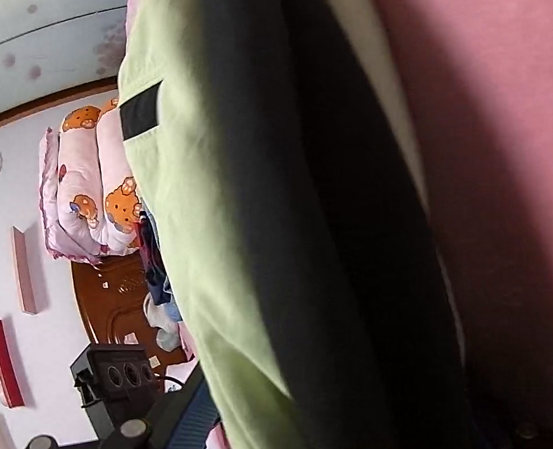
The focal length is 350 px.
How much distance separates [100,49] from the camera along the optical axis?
197.3 centimetres

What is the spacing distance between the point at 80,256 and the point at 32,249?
0.514m

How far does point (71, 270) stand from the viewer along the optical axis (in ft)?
5.401

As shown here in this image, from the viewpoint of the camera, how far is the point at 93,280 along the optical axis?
164.9 cm

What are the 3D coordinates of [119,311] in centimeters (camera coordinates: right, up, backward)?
(-81.5, -42.0, -162.5)

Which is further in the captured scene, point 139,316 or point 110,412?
point 139,316

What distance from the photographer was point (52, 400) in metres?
1.434

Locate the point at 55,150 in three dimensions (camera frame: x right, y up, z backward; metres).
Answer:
(-1.075, 0.376, -1.417)

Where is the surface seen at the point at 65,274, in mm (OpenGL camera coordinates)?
(-1197, -241, -1701)

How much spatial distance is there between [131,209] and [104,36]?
144.4 centimetres

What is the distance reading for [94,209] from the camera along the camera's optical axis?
1.353m

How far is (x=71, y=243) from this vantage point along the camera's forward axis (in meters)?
1.411

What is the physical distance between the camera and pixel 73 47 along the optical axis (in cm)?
183.0

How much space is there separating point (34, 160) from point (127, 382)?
88.99 inches

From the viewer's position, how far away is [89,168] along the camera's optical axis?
1.349 metres

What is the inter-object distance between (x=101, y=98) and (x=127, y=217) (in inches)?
56.30

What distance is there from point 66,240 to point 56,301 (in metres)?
0.502

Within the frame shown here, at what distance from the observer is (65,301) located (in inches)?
64.84

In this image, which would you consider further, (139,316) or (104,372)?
(139,316)

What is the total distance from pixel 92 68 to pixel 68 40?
345 mm
